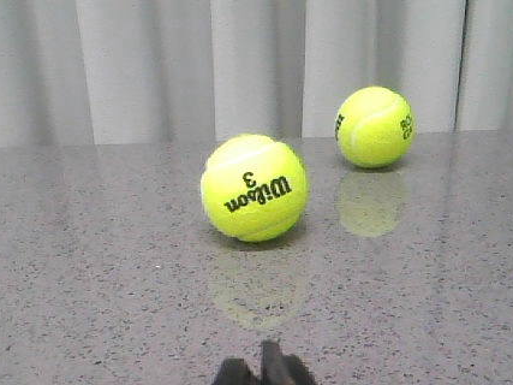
The ball at (252, 179) lies at roughly 14.1 inches from the camera.
The ball at (252, 179) has a width of 2.7 inches.
